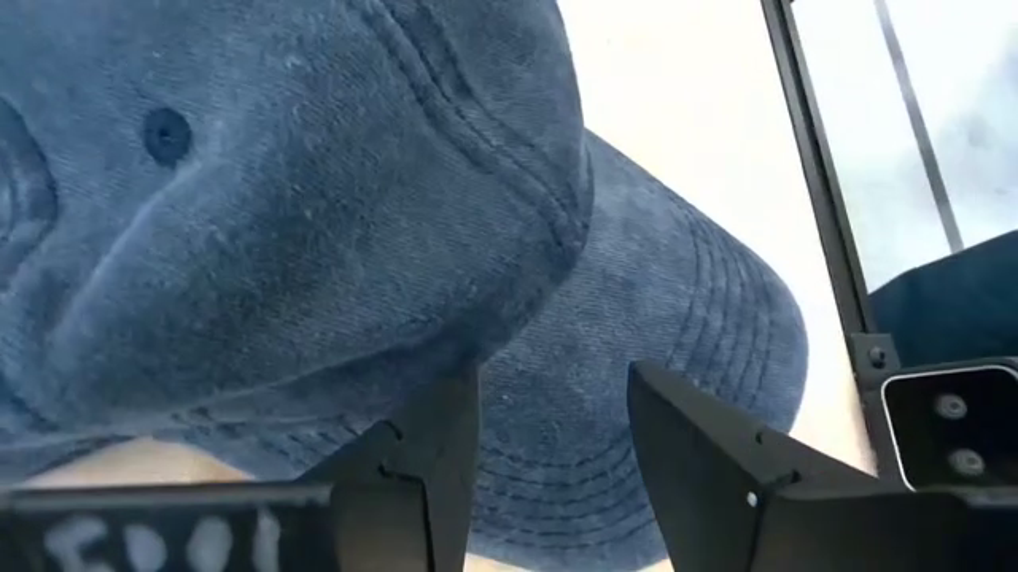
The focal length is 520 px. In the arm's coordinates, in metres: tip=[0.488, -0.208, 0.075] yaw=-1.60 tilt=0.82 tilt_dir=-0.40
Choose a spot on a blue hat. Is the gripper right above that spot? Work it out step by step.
Blue hat: pixel (326, 215)
Where the gripper would land: (535, 393)
Offset right in the image ≈ -0.051 m
Offset up in the image ≈ 0.018 m
Image right, in the arm's axes = (cos(yaw), sin(yaw)) = (cos(-1.60), sin(-1.60)) = (-0.029, -1.000)
Image up, in the arm's axes = (-sin(yaw), cos(yaw)) = (1.000, -0.029)
Move = offset right * image right + offset up * image up = -0.051 * (-0.029, -1.000) + 0.018 * (1.000, -0.029) = (0.019, 0.050) m
New position = tip + move = (0.488, -0.208) + (0.019, 0.050) = (0.507, -0.158) m
Length of the move = sqrt(0.019^2 + 0.050^2) = 0.053 m
Lined up (within 0.02 m)? 0.053 >= 0.02, so no
